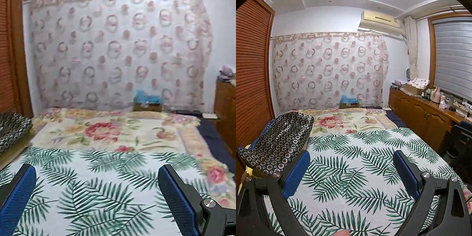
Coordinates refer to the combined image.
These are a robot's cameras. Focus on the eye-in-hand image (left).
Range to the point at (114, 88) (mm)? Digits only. 2178
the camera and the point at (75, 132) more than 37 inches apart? Yes
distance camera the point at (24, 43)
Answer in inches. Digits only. 75.7
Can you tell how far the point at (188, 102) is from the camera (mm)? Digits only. 2079
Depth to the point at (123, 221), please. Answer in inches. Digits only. 12.1
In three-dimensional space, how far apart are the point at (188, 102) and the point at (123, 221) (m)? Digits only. 2.007
